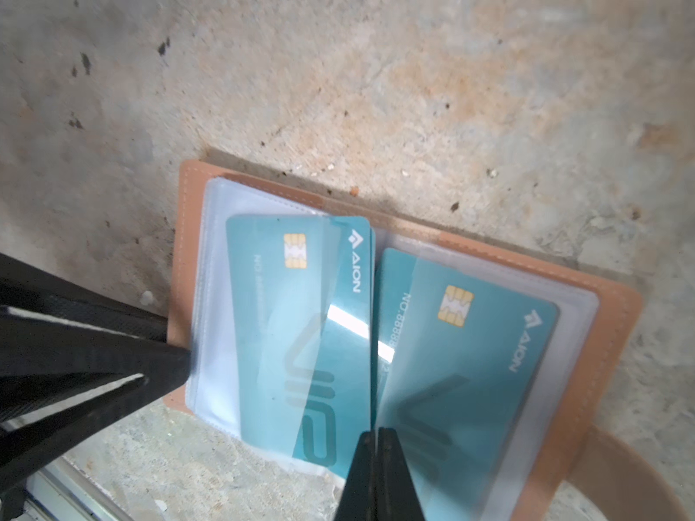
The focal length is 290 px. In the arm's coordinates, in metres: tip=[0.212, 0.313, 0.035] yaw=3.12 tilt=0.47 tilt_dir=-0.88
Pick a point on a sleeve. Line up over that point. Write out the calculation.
Sleeve: pixel (214, 293)
Spot straight below the gripper: (391, 413)
Error right in the picture ≈ -0.067 m
Error up in the picture ≈ 0.044 m
Picture right, in the arm's axes = (cos(yaw), sin(yaw)) = (cos(3.12), sin(3.12)) = (-1.000, 0.022)
Picture up, in the arm's axes = (-sin(yaw), cos(yaw)) = (-0.022, -1.000)
Move = error right * picture right + error up * picture up = -0.067 * (-1.000, 0.022) + 0.044 * (-0.022, -1.000) = (0.066, -0.045) m
Target = tip + move = (0.212, 0.313) + (0.066, -0.045) = (0.278, 0.268) m
Length of the move = sqrt(0.066^2 + (-0.045)^2) = 0.080 m
Already lined up (within 0.02 m)? 0.080 >= 0.02, so no
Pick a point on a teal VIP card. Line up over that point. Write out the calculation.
Teal VIP card: pixel (350, 396)
Spot straight below the gripper: (391, 413)
Error right in the picture ≈ -0.010 m
Error up in the picture ≈ 0.013 m
Picture right, in the arm's axes = (cos(yaw), sin(yaw)) = (cos(3.12), sin(3.12)) = (-1.000, 0.022)
Picture up, in the arm's axes = (-sin(yaw), cos(yaw)) = (-0.022, -1.000)
Move = error right * picture right + error up * picture up = -0.010 * (-1.000, 0.022) + 0.013 * (-0.022, -1.000) = (0.010, -0.013) m
Target = tip + move = (0.212, 0.313) + (0.010, -0.013) = (0.222, 0.300) m
Length of the move = sqrt(0.010^2 + (-0.013)^2) = 0.016 m
Already lined up (within 0.02 m)? 0.016 < 0.02, so yes
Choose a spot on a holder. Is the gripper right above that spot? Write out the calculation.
Holder: pixel (607, 324)
Spot straight below the gripper: (391, 413)
Error right in the picture ≈ 0.067 m
Error up in the picture ≈ 0.039 m
Picture right, in the arm's axes = (cos(yaw), sin(yaw)) = (cos(3.12), sin(3.12)) = (-1.000, 0.022)
Picture up, in the arm's axes = (-sin(yaw), cos(yaw)) = (-0.022, -1.000)
Move = error right * picture right + error up * picture up = 0.067 * (-1.000, 0.022) + 0.039 * (-0.022, -1.000) = (-0.068, -0.038) m
Target = tip + move = (0.212, 0.313) + (-0.068, -0.038) = (0.144, 0.275) m
Length of the move = sqrt((-0.068)^2 + (-0.038)^2) = 0.078 m
Lined up (within 0.02 m)? 0.078 >= 0.02, so no
